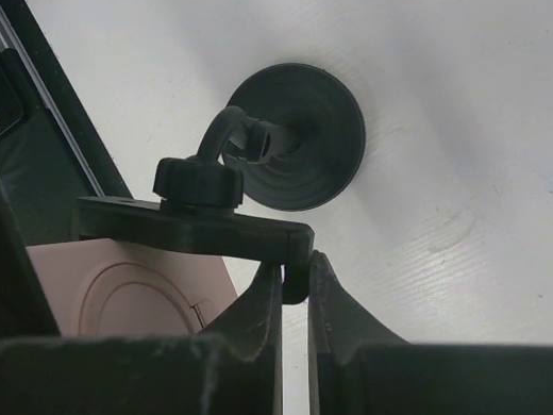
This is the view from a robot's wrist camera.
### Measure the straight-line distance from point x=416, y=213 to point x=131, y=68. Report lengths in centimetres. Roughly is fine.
I'd say 27 centimetres.

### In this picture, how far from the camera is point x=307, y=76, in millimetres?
Around 309 millimetres.

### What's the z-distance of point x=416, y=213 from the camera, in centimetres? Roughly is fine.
About 31 centimetres from the camera.

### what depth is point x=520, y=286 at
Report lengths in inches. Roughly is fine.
Close to 12 inches.

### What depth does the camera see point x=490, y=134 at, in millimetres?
About 291 millimetres from the camera.

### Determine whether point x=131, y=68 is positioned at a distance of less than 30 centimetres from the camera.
No

